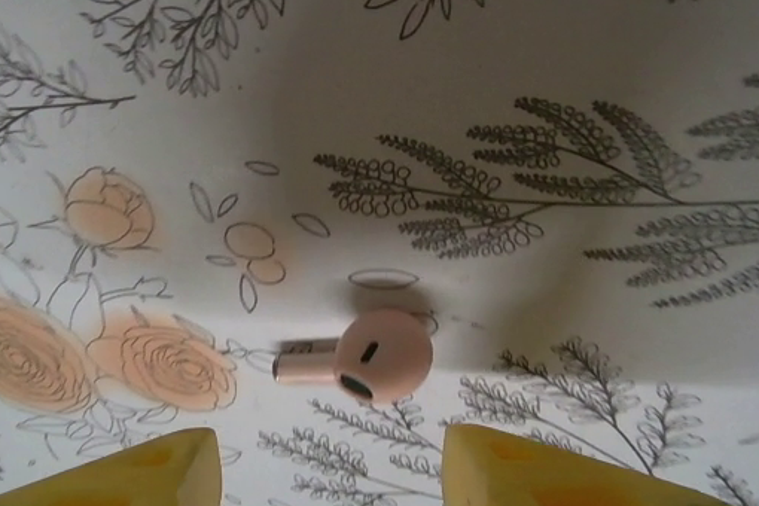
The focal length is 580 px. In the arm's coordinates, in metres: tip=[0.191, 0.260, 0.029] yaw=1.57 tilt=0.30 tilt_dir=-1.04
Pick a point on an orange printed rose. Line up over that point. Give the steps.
Orange printed rose: pixel (3, 343)
Going straight down, the gripper lands at: (351, 382)
Gap right in the image ~ -0.082 m
Gap up in the image ~ -0.013 m, ignoring height (the point only appears above the landing spot because of the viewpoint)
Image right, in the arm's axes = (cos(yaw), sin(yaw)) = (cos(1.57), sin(1.57)) = (0.001, 1.000)
Image up, in the arm's axes = (-sin(yaw), cos(yaw)) = (-1.000, 0.001)
Move = gap right * image right + gap up * image up = -0.082 * (0.001, 1.000) + (-0.013) * (-1.000, 0.001) = (0.013, -0.082) m
Goal = tip + move = (0.191, 0.260) + (0.013, -0.082) = (0.204, 0.178) m
Length of the move = sqrt(0.013**2 + (-0.082)**2) = 0.083 m
Lined up already (within 0.02 m)? 0.083 >= 0.02, so no
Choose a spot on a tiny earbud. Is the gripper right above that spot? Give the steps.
Tiny earbud: pixel (381, 360)
Going straight down, the gripper lands at: (351, 382)
Gap right in the image ~ 0.006 m
Gap up in the image ~ 0.012 m
Image right, in the arm's axes = (cos(yaw), sin(yaw)) = (cos(1.57), sin(1.57)) = (0.001, 1.000)
Image up, in the arm's axes = (-sin(yaw), cos(yaw)) = (-1.000, 0.001)
Move = gap right * image right + gap up * image up = 0.006 * (0.001, 1.000) + 0.012 * (-1.000, 0.001) = (-0.012, 0.006) m
Goal = tip + move = (0.191, 0.260) + (-0.012, 0.006) = (0.179, 0.266) m
Length of the move = sqrt((-0.012)**2 + 0.006**2) = 0.013 m
Lined up (within 0.02 m)? 0.013 < 0.02, so yes
